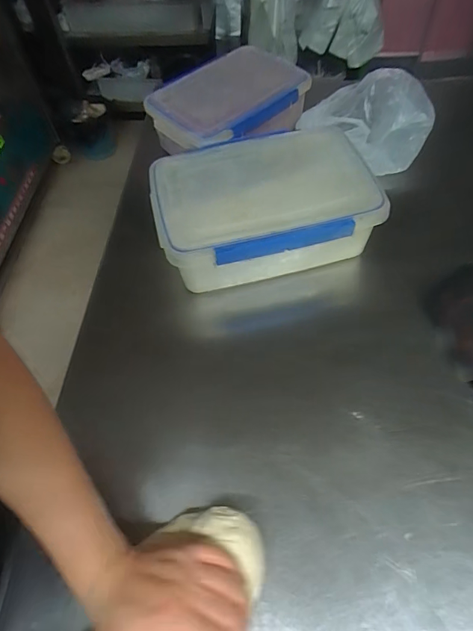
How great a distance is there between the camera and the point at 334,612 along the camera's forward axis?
1.258ft

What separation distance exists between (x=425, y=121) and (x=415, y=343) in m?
0.380

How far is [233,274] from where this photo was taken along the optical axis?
0.566 metres

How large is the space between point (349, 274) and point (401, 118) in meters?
0.286

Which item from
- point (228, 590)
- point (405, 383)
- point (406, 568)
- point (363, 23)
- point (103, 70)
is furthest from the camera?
point (103, 70)

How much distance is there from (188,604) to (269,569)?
128 millimetres

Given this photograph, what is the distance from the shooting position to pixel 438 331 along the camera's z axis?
523 mm

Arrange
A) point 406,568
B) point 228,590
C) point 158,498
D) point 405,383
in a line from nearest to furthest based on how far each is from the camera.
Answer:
point 228,590
point 406,568
point 158,498
point 405,383

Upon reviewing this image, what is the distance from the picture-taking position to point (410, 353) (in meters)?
0.526

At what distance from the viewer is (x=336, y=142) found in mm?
586

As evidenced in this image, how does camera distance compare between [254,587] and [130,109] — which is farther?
[130,109]

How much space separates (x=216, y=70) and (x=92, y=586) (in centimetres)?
76.9

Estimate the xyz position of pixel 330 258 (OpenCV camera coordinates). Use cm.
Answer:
(13.5, -8.2, 58.3)

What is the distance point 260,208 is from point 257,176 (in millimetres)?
58

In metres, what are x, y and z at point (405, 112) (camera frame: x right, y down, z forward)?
(0.278, -0.334, 0.666)

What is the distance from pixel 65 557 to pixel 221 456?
0.195 m

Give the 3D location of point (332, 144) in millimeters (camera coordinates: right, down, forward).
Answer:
(140, -248, 588)

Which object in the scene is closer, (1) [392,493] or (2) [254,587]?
(2) [254,587]

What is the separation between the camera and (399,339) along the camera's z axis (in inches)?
21.22

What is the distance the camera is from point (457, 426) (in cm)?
47.6

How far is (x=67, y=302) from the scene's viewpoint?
2.211 m

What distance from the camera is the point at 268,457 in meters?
0.465

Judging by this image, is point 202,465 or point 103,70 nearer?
point 202,465
